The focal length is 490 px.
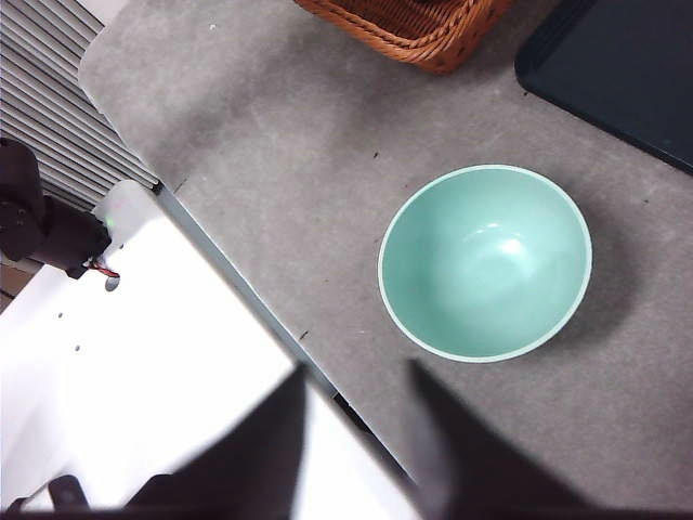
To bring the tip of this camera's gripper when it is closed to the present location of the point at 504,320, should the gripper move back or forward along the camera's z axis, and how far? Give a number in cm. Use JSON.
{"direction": "forward", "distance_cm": 18.9}

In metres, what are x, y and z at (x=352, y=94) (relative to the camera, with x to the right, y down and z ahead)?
(-0.002, -0.146, 0.436)

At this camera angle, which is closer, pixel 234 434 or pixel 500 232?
pixel 234 434

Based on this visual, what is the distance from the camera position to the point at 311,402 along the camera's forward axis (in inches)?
13.91

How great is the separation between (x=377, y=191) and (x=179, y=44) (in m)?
0.349

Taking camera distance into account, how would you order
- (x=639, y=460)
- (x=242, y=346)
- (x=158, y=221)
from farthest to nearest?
(x=158, y=221) → (x=242, y=346) → (x=639, y=460)

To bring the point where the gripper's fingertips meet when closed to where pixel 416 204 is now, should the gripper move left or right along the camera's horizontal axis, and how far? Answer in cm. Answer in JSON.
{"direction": "right", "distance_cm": 3.9}

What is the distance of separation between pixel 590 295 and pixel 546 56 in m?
0.183

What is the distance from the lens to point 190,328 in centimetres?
42.0

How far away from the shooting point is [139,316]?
0.450 metres

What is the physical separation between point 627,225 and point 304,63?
0.324m

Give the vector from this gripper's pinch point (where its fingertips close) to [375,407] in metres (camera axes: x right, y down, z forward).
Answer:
(0.013, 0.072, 0.208)

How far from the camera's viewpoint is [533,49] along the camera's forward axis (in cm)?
36.8

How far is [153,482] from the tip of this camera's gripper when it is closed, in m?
0.060

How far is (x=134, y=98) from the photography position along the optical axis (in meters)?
0.575

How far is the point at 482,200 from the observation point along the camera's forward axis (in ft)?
1.041

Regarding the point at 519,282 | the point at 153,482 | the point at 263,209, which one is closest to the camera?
the point at 153,482

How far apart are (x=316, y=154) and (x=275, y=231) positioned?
77 mm

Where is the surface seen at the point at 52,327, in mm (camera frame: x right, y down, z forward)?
(-305, 70, 495)

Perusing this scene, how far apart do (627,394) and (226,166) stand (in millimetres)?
378

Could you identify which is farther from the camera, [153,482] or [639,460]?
[639,460]

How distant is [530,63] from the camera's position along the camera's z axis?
0.366 m

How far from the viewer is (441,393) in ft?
0.331

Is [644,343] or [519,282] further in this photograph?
[519,282]

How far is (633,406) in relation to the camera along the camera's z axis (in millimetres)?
271

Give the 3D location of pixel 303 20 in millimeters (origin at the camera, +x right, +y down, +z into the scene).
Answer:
(-52, -242, 497)

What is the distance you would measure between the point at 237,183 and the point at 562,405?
327mm
